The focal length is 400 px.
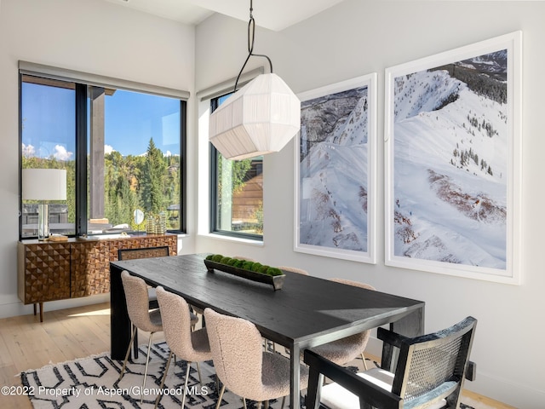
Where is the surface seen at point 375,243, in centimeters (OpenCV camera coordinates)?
(83, 31, 320)

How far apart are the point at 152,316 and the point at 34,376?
2.99 feet

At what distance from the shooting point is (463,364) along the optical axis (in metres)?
1.48

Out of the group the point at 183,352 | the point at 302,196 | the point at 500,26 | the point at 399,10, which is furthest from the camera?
the point at 302,196

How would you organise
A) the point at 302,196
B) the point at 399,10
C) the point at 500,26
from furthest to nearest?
the point at 302,196 > the point at 399,10 > the point at 500,26

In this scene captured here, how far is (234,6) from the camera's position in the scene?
11.5 feet

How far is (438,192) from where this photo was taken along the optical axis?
2779 mm

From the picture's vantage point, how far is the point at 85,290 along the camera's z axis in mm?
4246

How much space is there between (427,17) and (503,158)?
1170 mm

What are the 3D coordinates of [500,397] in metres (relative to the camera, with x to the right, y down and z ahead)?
(1.42, 1.20, 2.51)

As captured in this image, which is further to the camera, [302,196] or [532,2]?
[302,196]

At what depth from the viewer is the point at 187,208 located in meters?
5.56

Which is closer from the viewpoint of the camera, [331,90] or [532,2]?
[532,2]

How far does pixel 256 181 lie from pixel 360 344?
2.79 m

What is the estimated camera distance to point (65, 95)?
4.56m

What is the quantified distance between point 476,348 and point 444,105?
1630mm

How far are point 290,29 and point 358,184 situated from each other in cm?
178

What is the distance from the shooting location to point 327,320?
5.64 ft

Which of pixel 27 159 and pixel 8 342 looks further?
pixel 27 159

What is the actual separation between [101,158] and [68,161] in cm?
38

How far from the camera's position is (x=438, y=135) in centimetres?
279

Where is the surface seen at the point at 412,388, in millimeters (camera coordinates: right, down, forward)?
(474, 624, 1358)

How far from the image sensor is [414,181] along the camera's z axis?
2.93 m
